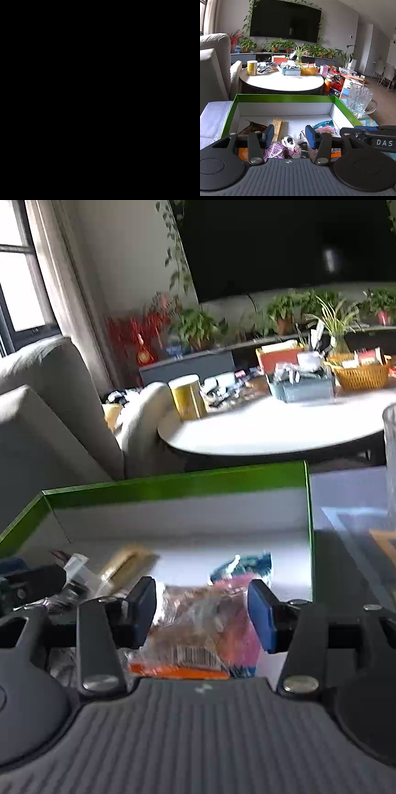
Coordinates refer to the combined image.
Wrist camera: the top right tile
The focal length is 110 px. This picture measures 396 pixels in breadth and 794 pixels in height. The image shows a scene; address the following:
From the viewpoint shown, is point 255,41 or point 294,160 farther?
point 255,41

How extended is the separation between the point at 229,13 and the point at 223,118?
2487mm

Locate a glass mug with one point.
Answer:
(358, 99)

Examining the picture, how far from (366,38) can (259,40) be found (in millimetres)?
3672

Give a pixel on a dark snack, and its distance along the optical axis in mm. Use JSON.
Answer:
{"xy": [304, 147], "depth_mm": 196}

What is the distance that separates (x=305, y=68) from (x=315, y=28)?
1.98 meters

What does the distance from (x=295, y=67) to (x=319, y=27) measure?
2.08 meters

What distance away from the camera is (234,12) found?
1532mm

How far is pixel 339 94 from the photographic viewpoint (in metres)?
0.92

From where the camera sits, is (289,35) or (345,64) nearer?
(289,35)

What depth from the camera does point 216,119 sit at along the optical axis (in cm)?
24.1

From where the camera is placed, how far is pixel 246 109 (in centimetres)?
26.6

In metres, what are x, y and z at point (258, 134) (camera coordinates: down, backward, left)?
(0.034, -0.096, 0.036)

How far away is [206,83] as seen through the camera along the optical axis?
0.36 metres

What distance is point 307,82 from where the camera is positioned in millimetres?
860

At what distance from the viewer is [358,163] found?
2.03 inches

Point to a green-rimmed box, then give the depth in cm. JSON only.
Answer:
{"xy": [284, 98], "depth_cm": 28.0}

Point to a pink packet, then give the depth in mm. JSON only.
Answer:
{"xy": [276, 150], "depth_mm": 163}

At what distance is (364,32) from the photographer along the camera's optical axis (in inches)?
120.93

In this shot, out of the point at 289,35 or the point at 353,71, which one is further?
the point at 353,71

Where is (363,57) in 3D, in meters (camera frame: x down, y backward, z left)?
(-1.512, -3.548, -2.511)

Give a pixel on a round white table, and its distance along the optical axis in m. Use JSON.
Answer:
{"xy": [281, 81], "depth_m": 0.790}

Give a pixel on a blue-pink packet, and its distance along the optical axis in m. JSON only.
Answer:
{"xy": [324, 126], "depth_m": 0.262}
